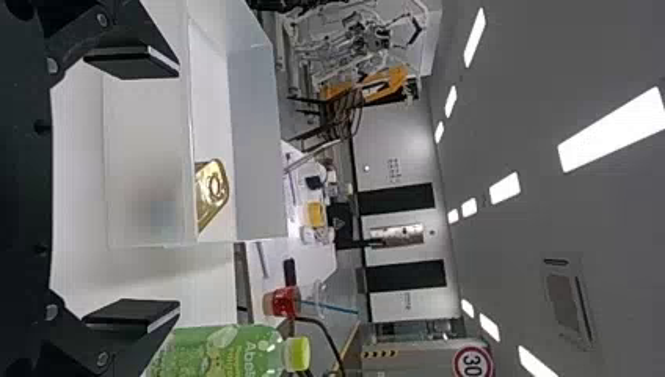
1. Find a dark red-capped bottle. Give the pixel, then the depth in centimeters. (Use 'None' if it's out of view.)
None
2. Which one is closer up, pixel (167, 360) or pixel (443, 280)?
Pretty sure it's pixel (167, 360).
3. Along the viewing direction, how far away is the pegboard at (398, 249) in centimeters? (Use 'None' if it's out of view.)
None
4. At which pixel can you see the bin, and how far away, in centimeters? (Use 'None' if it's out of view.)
(148, 157), 30 cm
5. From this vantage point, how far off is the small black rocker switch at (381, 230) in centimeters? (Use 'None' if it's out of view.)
None
